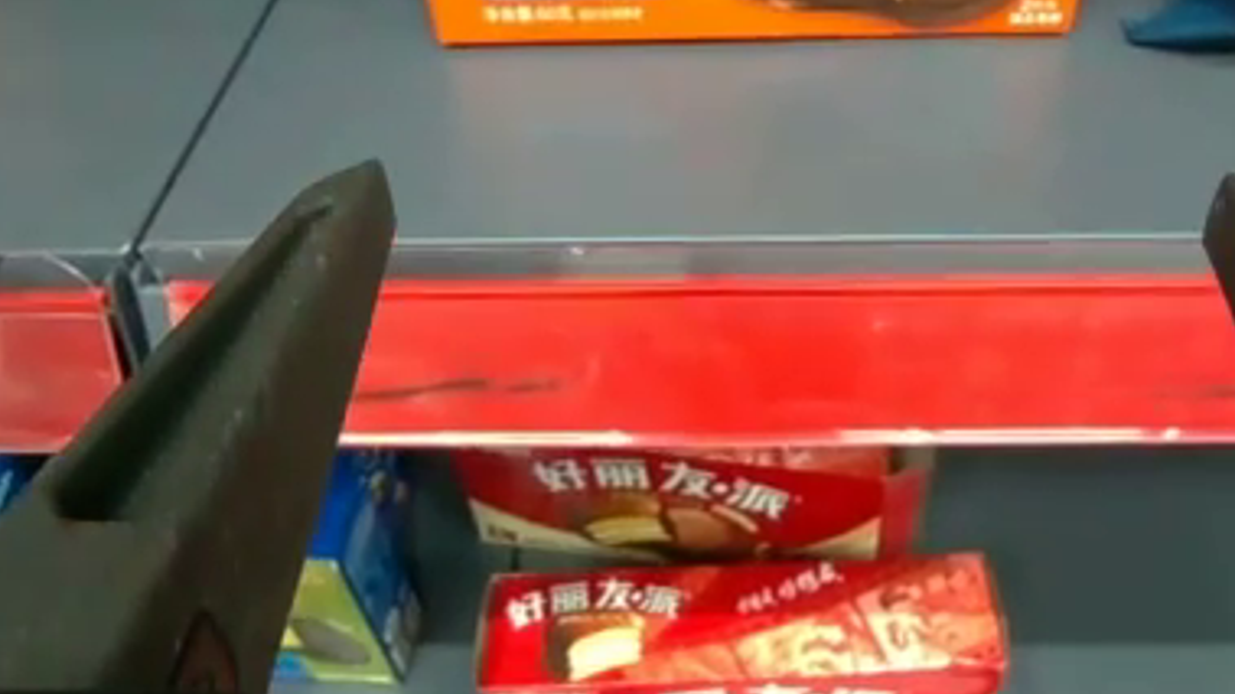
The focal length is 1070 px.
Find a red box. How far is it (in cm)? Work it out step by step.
Location: (796, 663)
Edge pixels: (480, 682), (1004, 656)
Apparent size = sqrt((1004 - 480)^2 + (682 - 656)^2) = 525 px
Actual size: about 24.0 cm
Distance = focal length * actual size / apparent size = 1070 * 24.0 / 525 = 48.9 cm
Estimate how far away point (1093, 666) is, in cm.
60.4
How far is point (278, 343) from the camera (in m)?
0.092
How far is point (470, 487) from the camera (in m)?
0.613
